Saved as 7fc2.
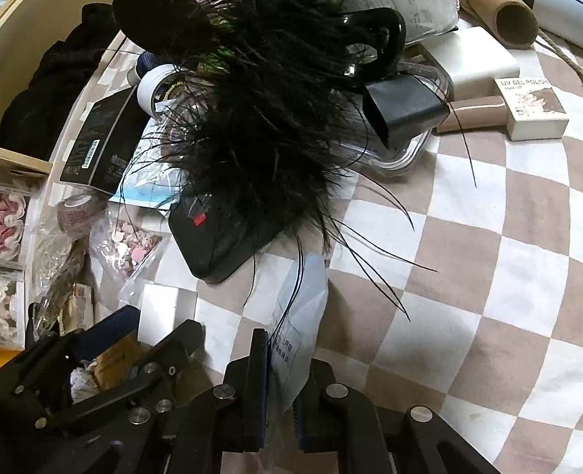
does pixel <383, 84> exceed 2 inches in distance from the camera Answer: Yep.
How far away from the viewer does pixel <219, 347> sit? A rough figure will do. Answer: 6 inches.
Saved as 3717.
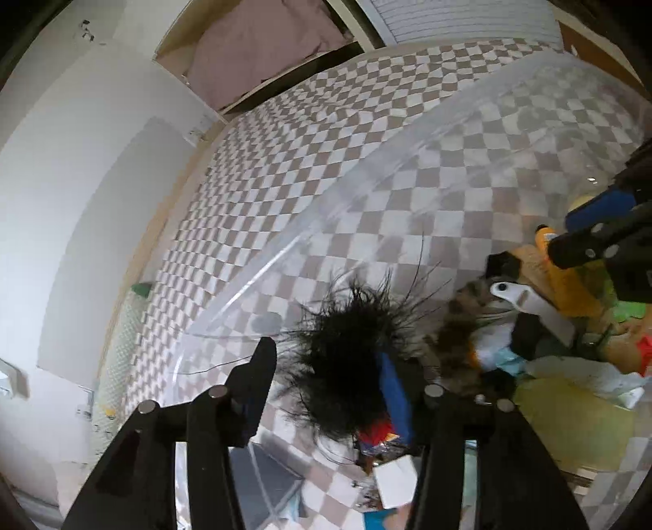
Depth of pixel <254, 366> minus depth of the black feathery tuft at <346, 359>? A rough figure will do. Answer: -2 inches.
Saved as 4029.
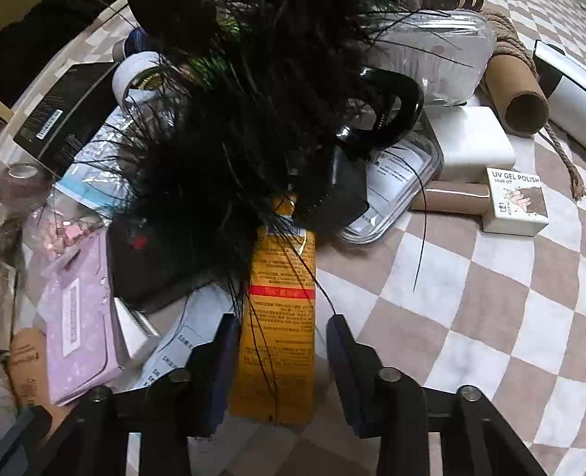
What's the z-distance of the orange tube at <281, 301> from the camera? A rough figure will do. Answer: 4 inches.
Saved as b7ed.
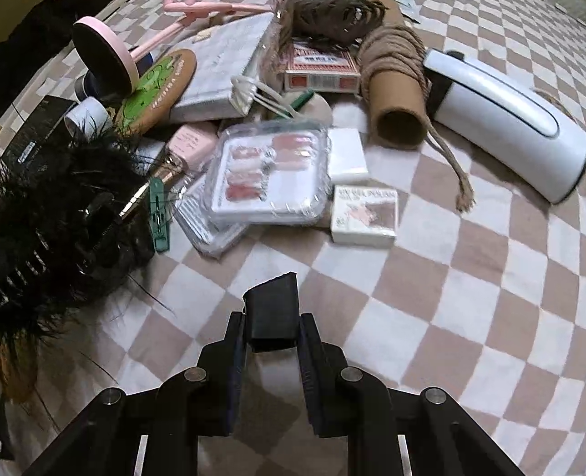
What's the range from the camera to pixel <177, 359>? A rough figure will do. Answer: 6 inches.
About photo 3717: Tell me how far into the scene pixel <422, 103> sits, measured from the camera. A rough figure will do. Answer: 15 inches.
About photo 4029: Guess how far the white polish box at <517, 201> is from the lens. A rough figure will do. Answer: 4 inches.
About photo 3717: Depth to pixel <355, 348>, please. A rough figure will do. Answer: 6 inches.
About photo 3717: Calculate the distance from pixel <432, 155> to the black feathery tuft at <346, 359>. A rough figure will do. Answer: 13 inches.
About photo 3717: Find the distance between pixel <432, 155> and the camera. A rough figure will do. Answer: 13 inches.
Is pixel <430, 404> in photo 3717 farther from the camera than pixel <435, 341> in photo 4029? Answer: Nope.
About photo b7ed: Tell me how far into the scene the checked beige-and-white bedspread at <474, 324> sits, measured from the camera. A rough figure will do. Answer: 5 inches.
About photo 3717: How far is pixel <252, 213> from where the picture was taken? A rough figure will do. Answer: 21 inches.
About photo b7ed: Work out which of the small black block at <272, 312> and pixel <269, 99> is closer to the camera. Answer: The small black block at <272, 312>.
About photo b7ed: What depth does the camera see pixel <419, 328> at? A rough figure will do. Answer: 6 inches.
